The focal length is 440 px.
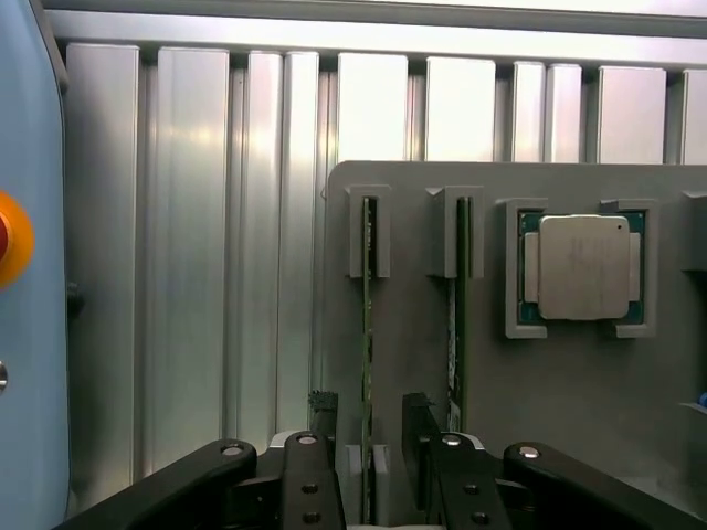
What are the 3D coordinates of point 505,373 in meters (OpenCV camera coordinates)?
(0.067, 0.045, 0.190)

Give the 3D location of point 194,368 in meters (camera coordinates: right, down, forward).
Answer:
(-0.071, 0.044, 0.195)

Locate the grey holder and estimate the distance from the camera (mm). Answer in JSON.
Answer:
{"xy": [551, 387], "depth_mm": 191}

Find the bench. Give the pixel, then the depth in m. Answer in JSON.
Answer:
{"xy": [199, 276], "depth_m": 0.194}

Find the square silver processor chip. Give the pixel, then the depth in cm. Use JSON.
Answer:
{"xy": [583, 267], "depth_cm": 17.6}

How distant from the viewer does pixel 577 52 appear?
196 mm

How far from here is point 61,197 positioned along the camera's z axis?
6.26 inches

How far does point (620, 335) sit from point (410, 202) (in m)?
0.104

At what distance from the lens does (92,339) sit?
191 millimetres

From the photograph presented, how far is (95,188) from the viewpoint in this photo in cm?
19.0

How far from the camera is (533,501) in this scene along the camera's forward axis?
9.4cm

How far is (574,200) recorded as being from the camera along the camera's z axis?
0.623 feet

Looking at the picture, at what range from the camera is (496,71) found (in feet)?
0.651

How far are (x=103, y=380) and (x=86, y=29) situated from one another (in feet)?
0.507

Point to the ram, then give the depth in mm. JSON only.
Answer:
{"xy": [367, 287], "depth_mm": 165}

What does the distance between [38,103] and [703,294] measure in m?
0.281

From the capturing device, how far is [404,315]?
7.42 inches

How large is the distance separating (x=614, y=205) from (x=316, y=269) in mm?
130
